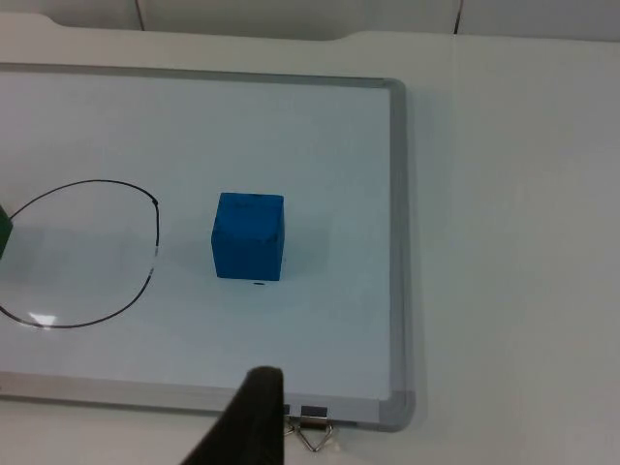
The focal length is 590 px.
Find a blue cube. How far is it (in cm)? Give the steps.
Pixel: (249, 235)
Endpoints: (246, 279), (250, 193)
Size in pixels = √((250 - 246)² + (279 - 193)²) = 86 px
Physical size ≈ 6.7 cm
Depth = focal length · physical size / size in pixels = 590 · 6.7 / 86 = 46.0 cm
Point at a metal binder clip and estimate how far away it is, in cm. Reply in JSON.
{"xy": [310, 426], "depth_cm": 39.4}
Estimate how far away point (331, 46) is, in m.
0.685
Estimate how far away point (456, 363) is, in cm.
42.3
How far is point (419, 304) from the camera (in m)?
0.455
